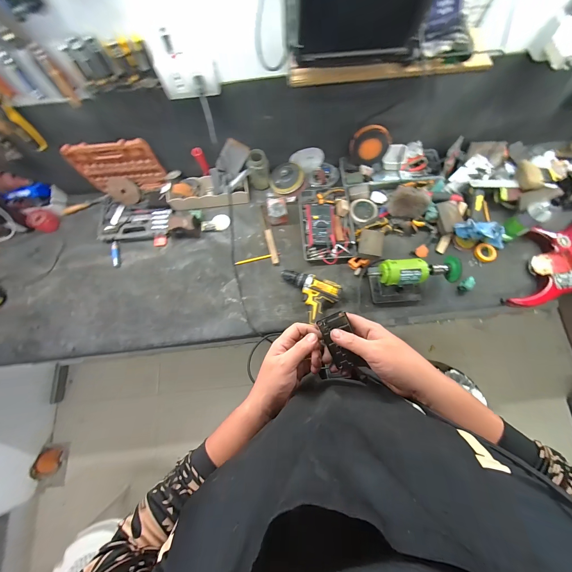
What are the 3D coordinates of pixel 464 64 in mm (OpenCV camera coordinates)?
(393, -489, 547)

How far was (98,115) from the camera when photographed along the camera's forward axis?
65.9 centimetres

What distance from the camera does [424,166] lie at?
2.861 ft

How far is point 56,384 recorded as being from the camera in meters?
1.434

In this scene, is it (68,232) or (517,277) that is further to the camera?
(68,232)

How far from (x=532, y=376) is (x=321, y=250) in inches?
65.32

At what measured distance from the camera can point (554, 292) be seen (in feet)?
2.485

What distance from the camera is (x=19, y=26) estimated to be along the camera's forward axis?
477 mm

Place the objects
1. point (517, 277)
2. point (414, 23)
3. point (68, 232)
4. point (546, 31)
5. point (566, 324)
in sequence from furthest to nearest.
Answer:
point (566, 324) > point (68, 232) > point (517, 277) > point (546, 31) > point (414, 23)

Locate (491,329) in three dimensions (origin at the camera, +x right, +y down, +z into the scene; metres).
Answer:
(1.312, 0.275, 1.580)

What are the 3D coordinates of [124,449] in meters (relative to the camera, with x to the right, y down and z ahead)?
(-1.016, 1.029, 1.559)

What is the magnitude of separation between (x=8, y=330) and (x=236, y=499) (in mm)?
1158

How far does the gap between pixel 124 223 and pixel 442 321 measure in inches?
68.55

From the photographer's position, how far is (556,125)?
85.5 centimetres

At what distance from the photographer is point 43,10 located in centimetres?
47.4

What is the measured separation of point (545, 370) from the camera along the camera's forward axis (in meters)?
1.476

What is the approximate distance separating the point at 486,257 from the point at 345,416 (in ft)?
2.794

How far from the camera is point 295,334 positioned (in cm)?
41.2

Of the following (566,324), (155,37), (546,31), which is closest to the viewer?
(155,37)

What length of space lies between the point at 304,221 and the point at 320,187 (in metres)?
0.153

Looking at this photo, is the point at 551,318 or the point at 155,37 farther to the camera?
the point at 551,318

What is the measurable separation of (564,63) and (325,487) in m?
0.995

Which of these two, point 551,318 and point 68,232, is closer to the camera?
point 68,232
